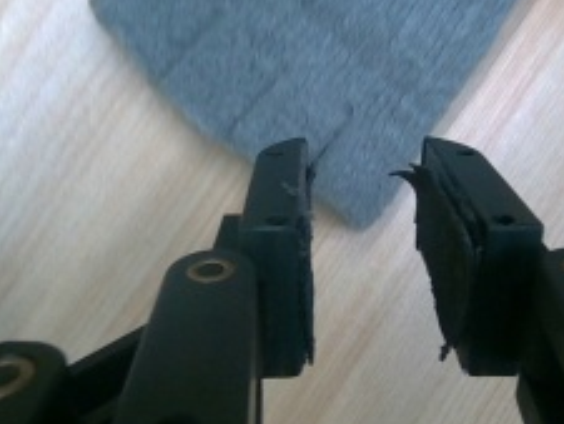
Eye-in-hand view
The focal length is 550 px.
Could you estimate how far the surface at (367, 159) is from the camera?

That's 15.3cm.

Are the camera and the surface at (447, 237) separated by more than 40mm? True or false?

True

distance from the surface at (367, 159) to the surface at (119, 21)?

The distance is about 7.7cm.

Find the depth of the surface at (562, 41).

Approximately 16.0cm.

